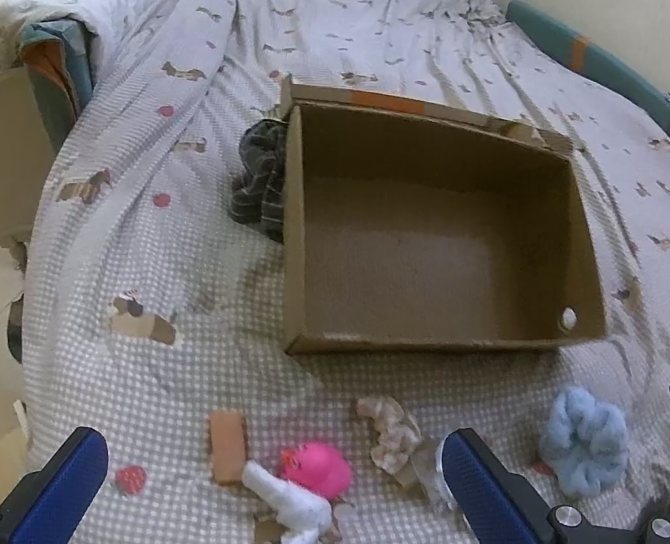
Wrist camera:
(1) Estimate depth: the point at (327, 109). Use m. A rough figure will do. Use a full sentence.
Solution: The depth of the point at (327, 109) is 0.30 m.
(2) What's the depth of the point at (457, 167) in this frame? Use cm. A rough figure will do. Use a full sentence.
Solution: Relative to the camera, the point at (457, 167) sits at a depth of 38 cm.
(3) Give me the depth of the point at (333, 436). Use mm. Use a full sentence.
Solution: The distance from the camera to the point at (333, 436) is 278 mm.
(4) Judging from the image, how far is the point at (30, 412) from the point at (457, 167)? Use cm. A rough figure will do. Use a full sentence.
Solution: Measured in 3D, the distance from the point at (30, 412) to the point at (457, 167) is 49 cm.
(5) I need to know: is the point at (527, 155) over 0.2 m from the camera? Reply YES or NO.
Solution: YES
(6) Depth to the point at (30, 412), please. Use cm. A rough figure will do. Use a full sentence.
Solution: Measured from the camera, the point at (30, 412) is 28 cm away.
